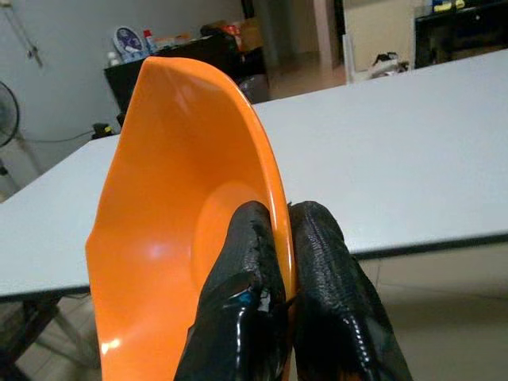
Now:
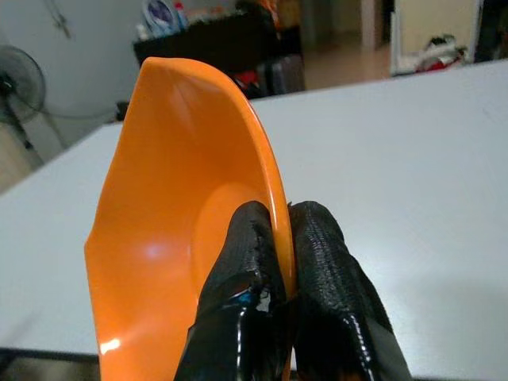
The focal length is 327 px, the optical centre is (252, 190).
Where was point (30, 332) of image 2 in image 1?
[67, 281]
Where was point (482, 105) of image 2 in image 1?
[406, 98]
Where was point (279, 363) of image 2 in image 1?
on the gripper
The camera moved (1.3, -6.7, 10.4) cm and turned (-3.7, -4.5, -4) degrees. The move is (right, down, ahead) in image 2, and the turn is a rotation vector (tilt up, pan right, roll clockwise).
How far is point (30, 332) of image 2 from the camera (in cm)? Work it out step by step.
Same point in image 1: (67, 281)
Lens distortion: small
With the camera's turn undone = (67, 281) rotated by (3.7, 4.5, 4) degrees = (97, 244)
Disparity in y = 244 - 332 = -88 px
Pixels from centre = 244 - 190 = 54 px
Depth = (focal length * move down - pixels from centre * move ahead) / disparity = (327 * (-6.7) - 54 * 10.4) / (-88) = (-2190.9 - 561.6) / (-88) = -2752.5 / (-88) = 31.3 cm
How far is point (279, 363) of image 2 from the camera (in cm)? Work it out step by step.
Same point in image 1: it moves with the camera, so can't triangulate
Depth by eye: about 6.4 cm
